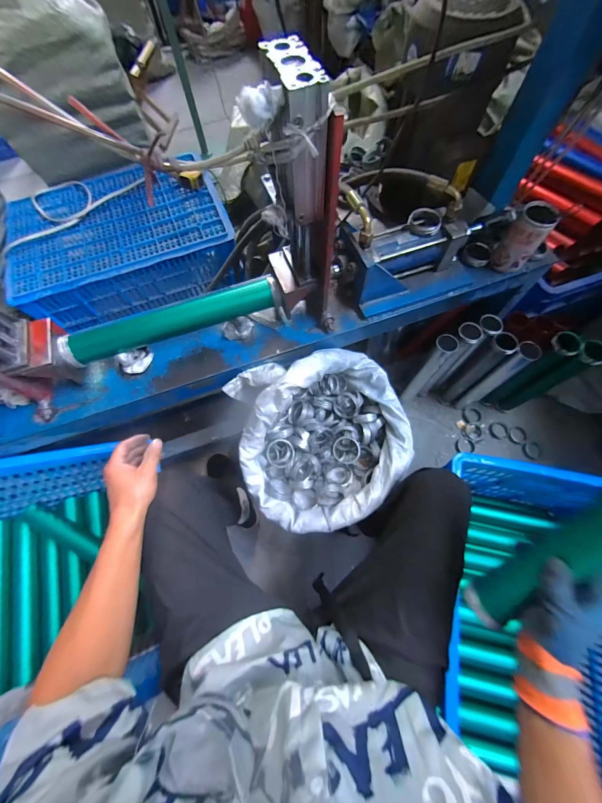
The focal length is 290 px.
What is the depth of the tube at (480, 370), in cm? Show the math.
Edge pixels: (439, 400), (512, 335)
Physical size ≈ 29.0 cm
Size in the image = √((512 - 439)² + (400 - 335)²) = 98 px
Depth = focal length × physical size / size in the image = 290 × 29.0 / 98 = 85.8 cm
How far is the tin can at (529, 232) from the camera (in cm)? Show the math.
Edge pixels: (548, 204), (496, 271)
Physical size ≈ 16.7 cm
Size in the image = √((548 - 496)² + (271 - 204)²) = 85 px
Depth = focal length × physical size / size in the image = 290 × 16.7 / 85 = 57.0 cm
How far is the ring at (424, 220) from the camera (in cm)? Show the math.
Edge pixels: (406, 222), (441, 222)
Physical size ≈ 6.6 cm
Size in the image = 441 - 406 = 35 px
Depth = focal length × physical size / size in the image = 290 × 6.6 / 35 = 54.7 cm
